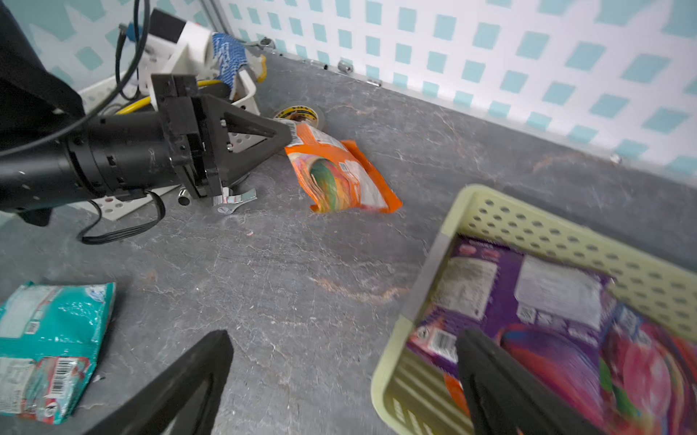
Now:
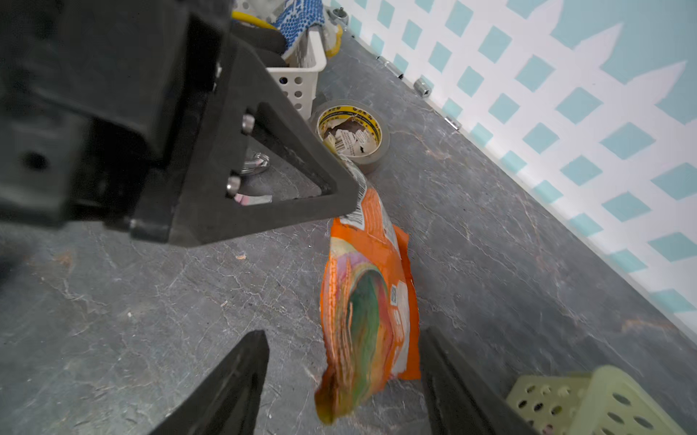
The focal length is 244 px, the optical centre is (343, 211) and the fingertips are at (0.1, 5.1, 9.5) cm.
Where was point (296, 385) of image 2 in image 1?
[306, 288]
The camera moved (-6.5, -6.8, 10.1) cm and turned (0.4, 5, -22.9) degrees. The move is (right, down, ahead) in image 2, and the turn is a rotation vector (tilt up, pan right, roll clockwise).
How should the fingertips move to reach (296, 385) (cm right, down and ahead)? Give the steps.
Match in image 1: (306, 288)
Lens distortion: small
With the camera's turn undone = (306, 288) rotated by (-0.4, -5, 22.9) degrees = (256, 266)
Parallax in y = 266 − 385 = -119 px
Pixels from centre = 266 − 211 = 55 px
Depth = (focal length × move down − pixels from centre × move ahead) ÷ parallax = (244 × (-6.8) − 55 × 10.1) ÷ (-119) = (-1659.2 − 555.5) ÷ (-119) = -2214.7 ÷ (-119) = 18.6 cm
Right of the camera ≈ -3.6 cm
Down from the camera ≈ 12.4 cm
Offset = (right, down, depth) − fingertips = (-3.6, 12.4, 18.6) − (0.1, 5.1, 9.5) = (-3.7, 7.3, 9.1) cm
Between the fingers? no
